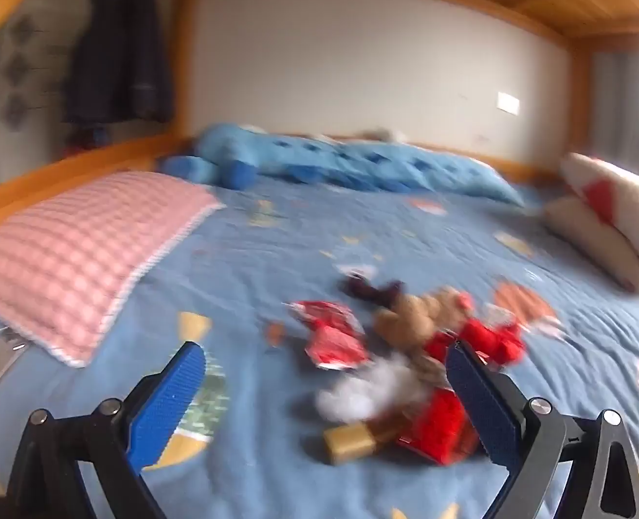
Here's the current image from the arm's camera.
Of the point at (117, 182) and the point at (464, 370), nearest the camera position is the point at (464, 370).
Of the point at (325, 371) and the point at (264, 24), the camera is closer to the point at (325, 371).
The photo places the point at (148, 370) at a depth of 25.1 centimeters.
